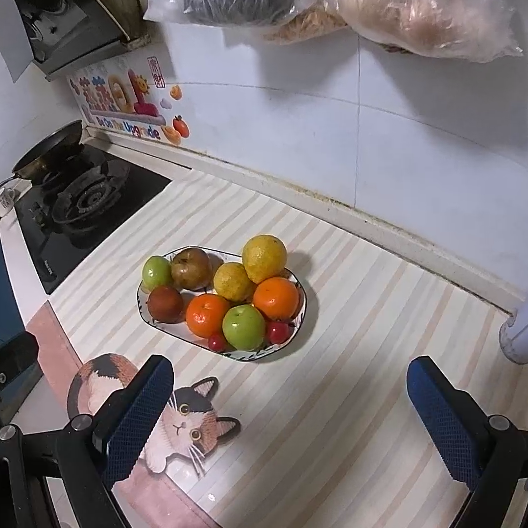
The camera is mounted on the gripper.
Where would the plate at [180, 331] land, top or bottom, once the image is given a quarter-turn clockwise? Top.
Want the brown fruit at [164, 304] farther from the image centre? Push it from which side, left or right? Right.
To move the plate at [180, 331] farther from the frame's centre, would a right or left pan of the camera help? Right.
